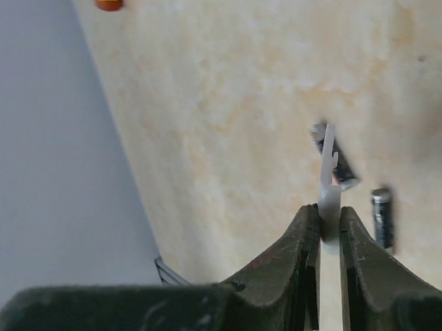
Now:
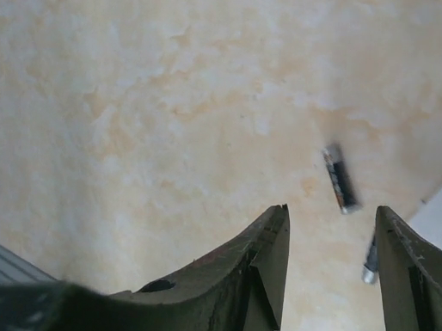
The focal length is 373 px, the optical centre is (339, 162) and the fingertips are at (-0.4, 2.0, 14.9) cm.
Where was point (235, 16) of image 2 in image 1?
[227, 27]
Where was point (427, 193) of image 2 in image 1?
[410, 150]
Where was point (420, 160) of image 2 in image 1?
[393, 115]
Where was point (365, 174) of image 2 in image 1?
[354, 144]
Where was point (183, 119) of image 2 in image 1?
[224, 132]
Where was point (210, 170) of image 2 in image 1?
[251, 174]
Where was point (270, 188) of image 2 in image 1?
[291, 180]
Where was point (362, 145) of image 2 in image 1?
[343, 115]
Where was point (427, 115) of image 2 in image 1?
[385, 62]
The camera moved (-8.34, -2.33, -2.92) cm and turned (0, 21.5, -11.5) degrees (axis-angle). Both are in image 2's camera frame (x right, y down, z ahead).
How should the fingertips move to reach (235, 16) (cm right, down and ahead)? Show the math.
In image 1: (227, 27)
Lens distortion: small
Without the rotation = (227, 27) rotated by (0, -21.5, 11.5) degrees = (86, -39)
Shift in x = 86 − 235 = -149 px
Pixels from centre = 86 − 339 = -253 px
Depth = (focal length × move right − pixels from centre × move ahead) ÷ shift = (373 × (-8.34) − (-253) × (-2.92)) ÷ (-149) = (-3110.82 − 738.76) ÷ (-149) = -3849.58 ÷ (-149) = 25.8 cm
Right of the camera = (x − centre x) × depth ÷ focal length = (235 − 339) × 25.8 ÷ 373 = -7.2 cm
Down from the camera = (y − centre y) × depth ÷ focal length = (16 − 162) × 25.8 ÷ 373 = -10.1 cm
Offset = (right, down, depth) − fingertips = (-7.2, -10.1, 25.8) − (-0.4, 2.0, 14.9) = (-6.8, -12.1, 10.9) cm
If I closed now, would that point be between the fingertips? no
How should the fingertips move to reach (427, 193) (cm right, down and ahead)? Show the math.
In image 1: (410, 150)
Lens distortion: small
Without the rotation = (410, 150) rotated by (0, -21.5, 11.5) degrees = (270, 150)
Shift in x = 270 − 427 = -157 px
Pixels from centre = 270 − 339 = -69 px
Depth = (focal length × move right − pixels from centre × move ahead) ÷ shift = (373 × (-8.34) − (-69) × (-2.92)) ÷ (-157) = (-3110.82 − 201.48) ÷ (-157) = -3312.3 ÷ (-157) = 21.1 cm
Right of the camera = (x − centre x) × depth ÷ focal length = (427 − 339) × 21.1 ÷ 373 = 5.0 cm
Down from the camera = (y − centre y) × depth ÷ focal length = (193 − 162) × 21.1 ÷ 373 = 1.8 cm
Offset = (right, down, depth) − fingertips = (5.0, 1.8, 21.1) − (-0.4, 2.0, 14.9) = (5.4, -0.2, 6.2) cm
If I closed now, would that point be between the fingertips? no
